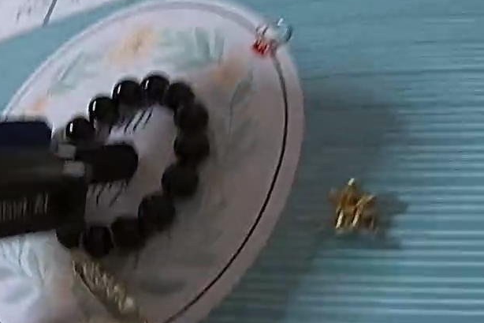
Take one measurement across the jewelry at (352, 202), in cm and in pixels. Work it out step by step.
True size ~ 1.8 cm
Endpoints: (351, 179), (354, 232)
Size in pixels = sqrt((354 - 351)**2 + (232 - 179)**2) = 53 px
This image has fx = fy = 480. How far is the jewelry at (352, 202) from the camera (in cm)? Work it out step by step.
Distance from the camera = focal length * true size / size in pixels = 480 * 1.8 / 53 = 16.3 cm
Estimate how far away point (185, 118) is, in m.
0.199
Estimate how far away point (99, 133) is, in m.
0.226
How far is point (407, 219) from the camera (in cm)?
16.9
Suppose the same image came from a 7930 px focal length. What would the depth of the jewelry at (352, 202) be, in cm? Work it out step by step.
Distance from the camera = focal length * true size / size in pixels = 7930 * 1.8 / 53 = 269.3 cm
